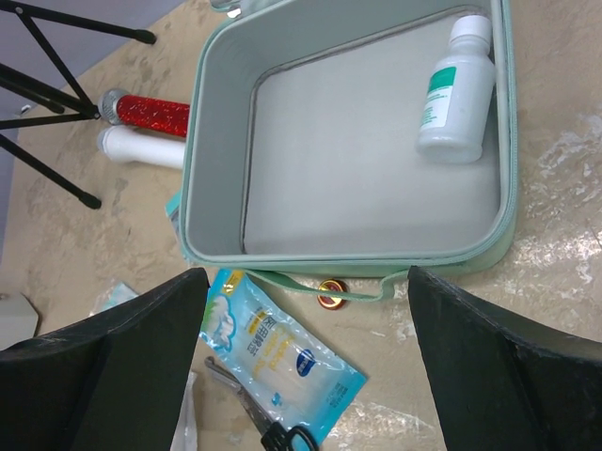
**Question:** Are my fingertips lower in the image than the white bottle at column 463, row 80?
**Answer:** yes

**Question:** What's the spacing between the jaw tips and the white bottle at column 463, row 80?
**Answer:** about 18.6 centimeters

